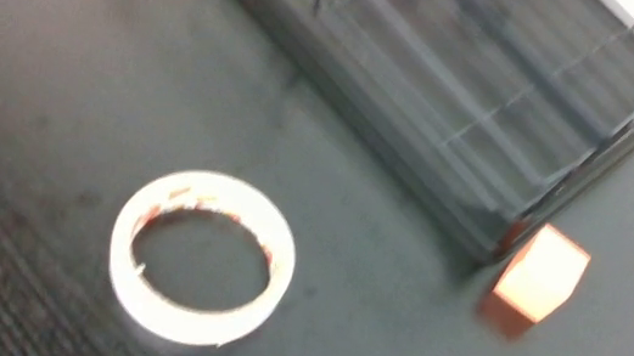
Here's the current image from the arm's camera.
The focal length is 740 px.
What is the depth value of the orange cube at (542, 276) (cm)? Maybe 45.3 centimeters.
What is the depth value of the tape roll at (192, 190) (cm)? Maybe 41.7 centimeters.
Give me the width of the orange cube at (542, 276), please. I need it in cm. Best guess: 4.1 centimeters.
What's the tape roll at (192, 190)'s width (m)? 0.093 meters, roughly.
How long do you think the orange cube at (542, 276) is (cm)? Around 7.3 centimeters long.
